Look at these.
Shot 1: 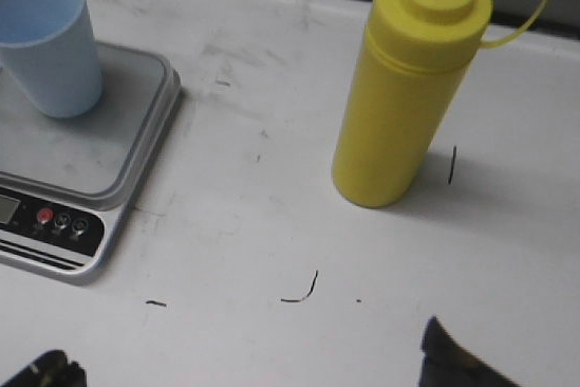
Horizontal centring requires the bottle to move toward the left.
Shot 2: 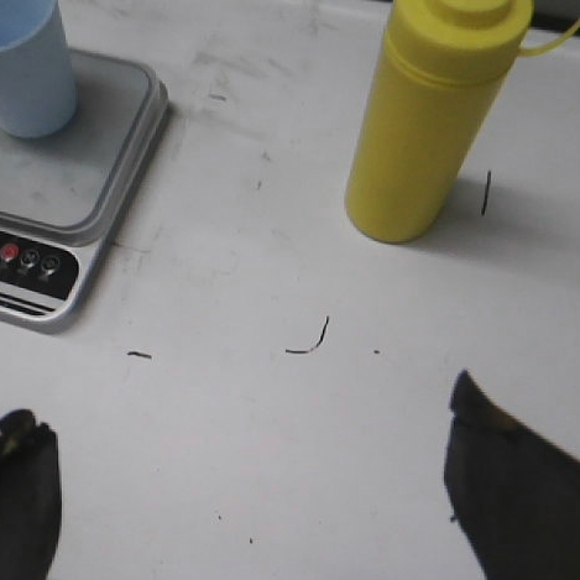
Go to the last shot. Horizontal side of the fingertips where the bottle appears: right
